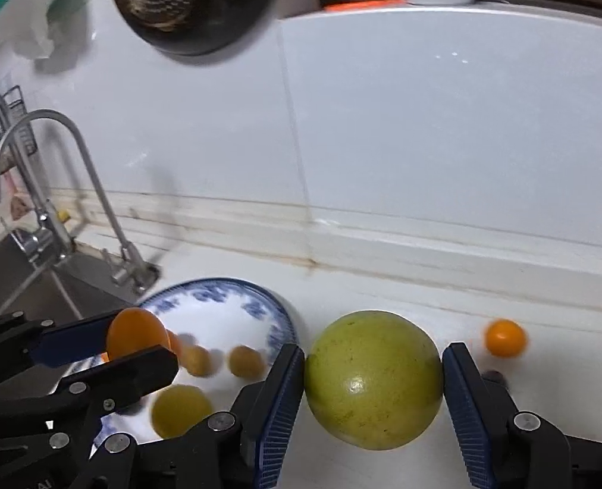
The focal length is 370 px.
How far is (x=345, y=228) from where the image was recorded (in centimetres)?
35.8

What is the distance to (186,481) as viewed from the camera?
0.060 metres

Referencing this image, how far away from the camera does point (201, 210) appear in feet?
1.485

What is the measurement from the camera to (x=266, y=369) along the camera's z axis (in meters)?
0.285

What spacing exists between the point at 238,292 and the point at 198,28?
0.821 ft

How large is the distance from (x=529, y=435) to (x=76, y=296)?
22.36 inches

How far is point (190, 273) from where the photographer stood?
16.80 inches

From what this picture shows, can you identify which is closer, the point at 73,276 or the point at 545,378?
the point at 545,378

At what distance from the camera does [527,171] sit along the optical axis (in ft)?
0.788

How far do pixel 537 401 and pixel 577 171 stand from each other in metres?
0.180

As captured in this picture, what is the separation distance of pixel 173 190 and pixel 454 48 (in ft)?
1.232

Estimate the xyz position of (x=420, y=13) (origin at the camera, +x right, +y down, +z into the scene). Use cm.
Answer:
(7.6, -16.5, 21.2)

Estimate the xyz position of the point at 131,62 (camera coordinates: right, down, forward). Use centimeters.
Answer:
(-21.3, -21.3, 36.8)

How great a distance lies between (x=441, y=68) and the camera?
0.230 m

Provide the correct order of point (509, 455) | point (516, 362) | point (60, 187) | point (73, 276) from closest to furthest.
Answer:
point (509, 455) → point (516, 362) → point (73, 276) → point (60, 187)

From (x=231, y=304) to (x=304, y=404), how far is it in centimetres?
13.2

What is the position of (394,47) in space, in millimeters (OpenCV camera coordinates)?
(63, -147, 237)

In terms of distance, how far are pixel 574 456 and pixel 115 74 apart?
52.7 centimetres

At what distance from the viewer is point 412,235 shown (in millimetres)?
327

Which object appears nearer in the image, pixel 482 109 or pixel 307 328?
pixel 482 109

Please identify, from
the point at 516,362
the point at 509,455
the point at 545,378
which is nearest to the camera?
the point at 509,455

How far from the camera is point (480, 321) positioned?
28.5 cm
